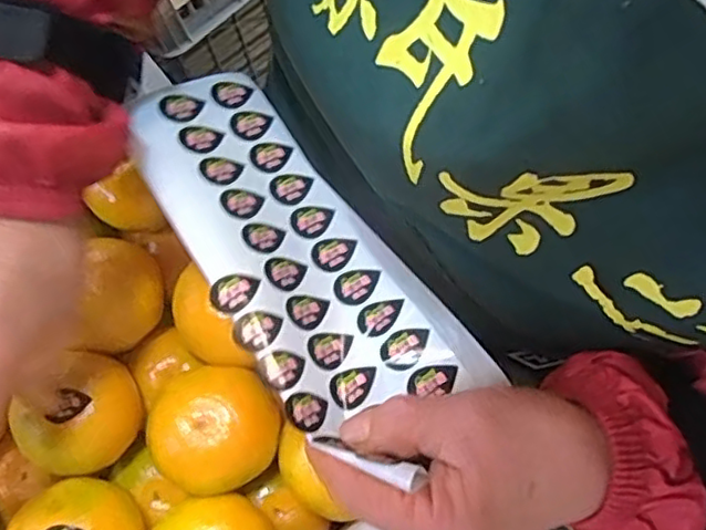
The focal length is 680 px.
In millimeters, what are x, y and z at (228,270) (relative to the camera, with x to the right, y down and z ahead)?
(-54, 2, 295)

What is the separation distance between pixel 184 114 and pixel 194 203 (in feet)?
0.17

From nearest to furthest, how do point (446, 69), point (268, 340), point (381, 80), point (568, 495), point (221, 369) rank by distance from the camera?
point (446, 69), point (381, 80), point (568, 495), point (268, 340), point (221, 369)

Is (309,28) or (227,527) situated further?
(227,527)

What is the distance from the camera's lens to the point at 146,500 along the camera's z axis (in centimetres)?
37.4

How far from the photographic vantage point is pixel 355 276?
0.32 m

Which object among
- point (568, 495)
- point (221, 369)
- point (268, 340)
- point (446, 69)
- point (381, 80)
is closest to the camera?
point (446, 69)

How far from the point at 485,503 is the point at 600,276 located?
0.09 metres

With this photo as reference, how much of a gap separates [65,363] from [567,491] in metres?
0.25

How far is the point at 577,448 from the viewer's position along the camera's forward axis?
0.827ft

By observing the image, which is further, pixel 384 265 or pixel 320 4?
pixel 384 265

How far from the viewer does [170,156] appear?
318 millimetres

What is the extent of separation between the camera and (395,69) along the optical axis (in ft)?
0.72

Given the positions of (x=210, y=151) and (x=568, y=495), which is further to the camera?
(x=210, y=151)

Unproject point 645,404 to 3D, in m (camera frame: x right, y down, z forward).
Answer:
(0.116, 0.055, 0.266)

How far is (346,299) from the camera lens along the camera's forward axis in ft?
1.02

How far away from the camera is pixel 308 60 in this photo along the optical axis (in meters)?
0.28

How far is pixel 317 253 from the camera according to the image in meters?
0.32

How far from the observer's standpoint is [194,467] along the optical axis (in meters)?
0.34

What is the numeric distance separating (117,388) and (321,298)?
0.430 feet

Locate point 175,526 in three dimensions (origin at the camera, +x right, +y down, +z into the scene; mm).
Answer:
(-90, 133, 343)

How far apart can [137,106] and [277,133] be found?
0.07 metres

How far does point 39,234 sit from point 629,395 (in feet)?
0.82
